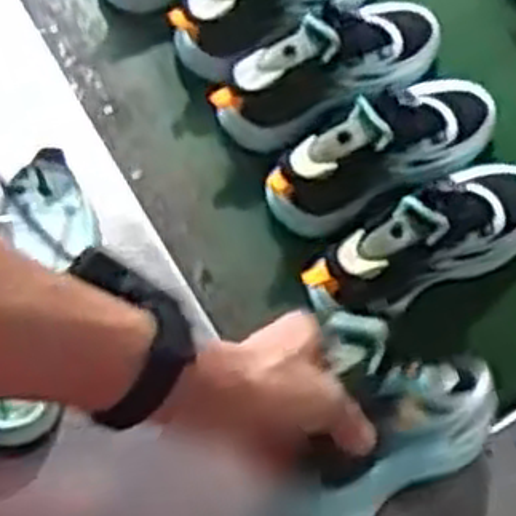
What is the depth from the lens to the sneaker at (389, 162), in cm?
89.7
